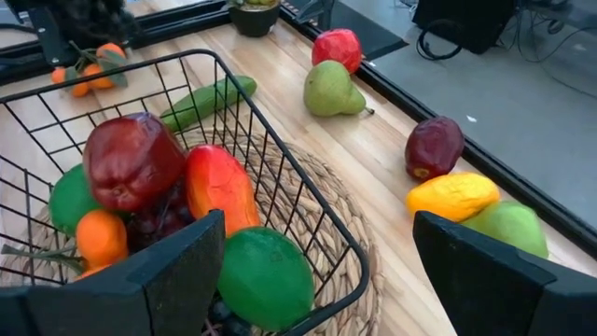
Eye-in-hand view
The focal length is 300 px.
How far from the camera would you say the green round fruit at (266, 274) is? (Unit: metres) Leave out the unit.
0.210

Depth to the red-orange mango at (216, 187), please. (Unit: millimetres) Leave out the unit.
266

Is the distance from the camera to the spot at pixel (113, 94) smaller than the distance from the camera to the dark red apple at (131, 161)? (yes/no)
no

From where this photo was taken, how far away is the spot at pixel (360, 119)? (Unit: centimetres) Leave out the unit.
46.4

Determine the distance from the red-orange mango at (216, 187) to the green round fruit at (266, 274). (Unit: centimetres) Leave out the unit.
9.4

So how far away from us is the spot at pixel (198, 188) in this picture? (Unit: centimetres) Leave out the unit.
27.0

